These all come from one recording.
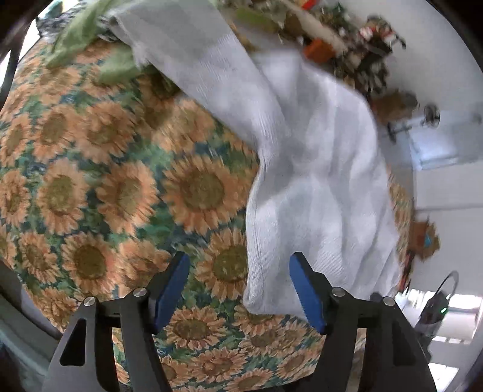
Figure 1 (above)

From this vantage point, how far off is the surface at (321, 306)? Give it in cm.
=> The surface at (321, 306) sits about 6.6 cm away.
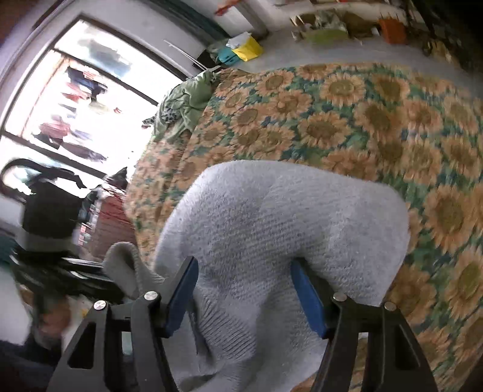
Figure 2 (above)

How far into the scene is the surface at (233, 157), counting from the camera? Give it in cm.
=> Around 30.5 cm.
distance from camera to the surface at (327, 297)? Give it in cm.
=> Roughly 7.3 cm from the viewpoint.
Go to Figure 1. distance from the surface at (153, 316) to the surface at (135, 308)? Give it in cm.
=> Roughly 0.9 cm in a straight line.
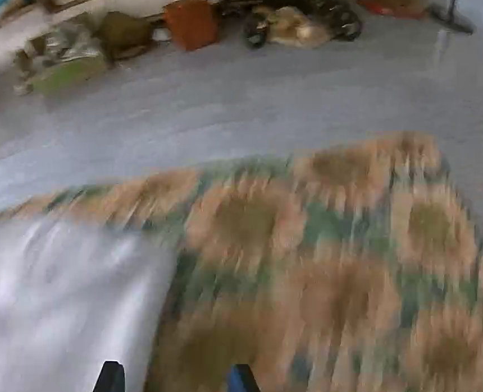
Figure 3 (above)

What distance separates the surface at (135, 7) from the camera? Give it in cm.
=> About 175.9 cm from the camera.
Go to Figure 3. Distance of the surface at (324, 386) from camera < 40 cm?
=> Yep
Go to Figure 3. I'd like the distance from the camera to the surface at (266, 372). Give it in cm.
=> The camera is 20.3 cm from the surface at (266, 372).
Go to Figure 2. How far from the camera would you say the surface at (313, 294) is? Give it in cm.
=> That's 7.7 cm.
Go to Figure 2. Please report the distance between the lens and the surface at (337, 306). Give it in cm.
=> It's 6.6 cm away.
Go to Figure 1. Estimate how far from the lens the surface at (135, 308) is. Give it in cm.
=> The camera is 5.9 cm from the surface at (135, 308).
